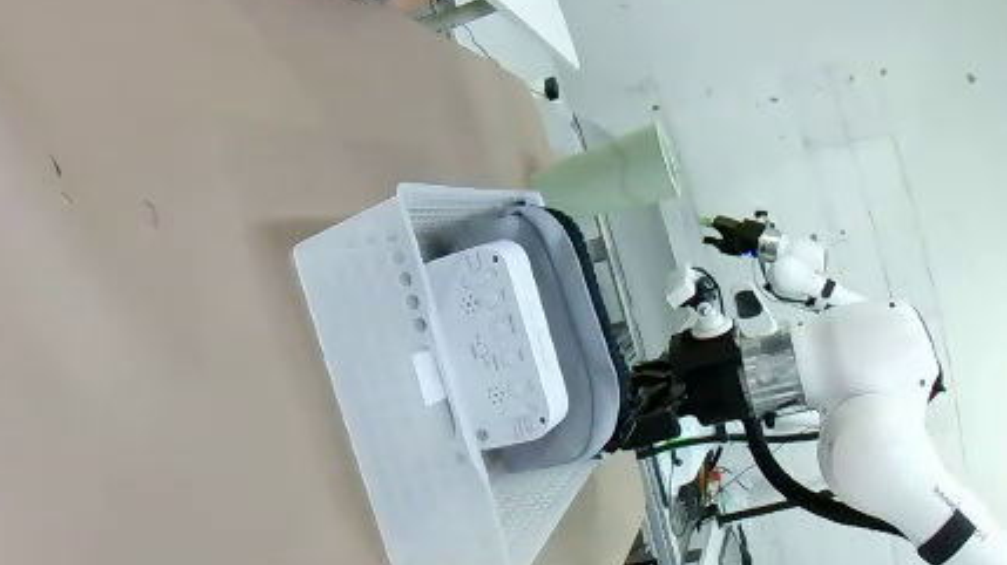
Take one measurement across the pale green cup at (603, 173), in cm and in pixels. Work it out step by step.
Real size ~ 7.5 cm
Edge pixels: (594, 148), (618, 212)
Apparent size = sqrt((618 - 594)**2 + (212 - 148)**2) = 68 px
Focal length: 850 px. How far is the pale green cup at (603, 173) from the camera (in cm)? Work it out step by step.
Distance from the camera = focal length * real size / apparent size = 850 * 7.5 / 68 = 93.8 cm
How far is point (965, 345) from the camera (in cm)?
264.9
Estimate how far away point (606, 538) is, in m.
0.887
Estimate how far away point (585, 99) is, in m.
3.128
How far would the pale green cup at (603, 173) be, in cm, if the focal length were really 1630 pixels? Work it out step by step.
Distance from the camera = focal length * real size / apparent size = 1630 * 7.5 / 68 = 179.8 cm
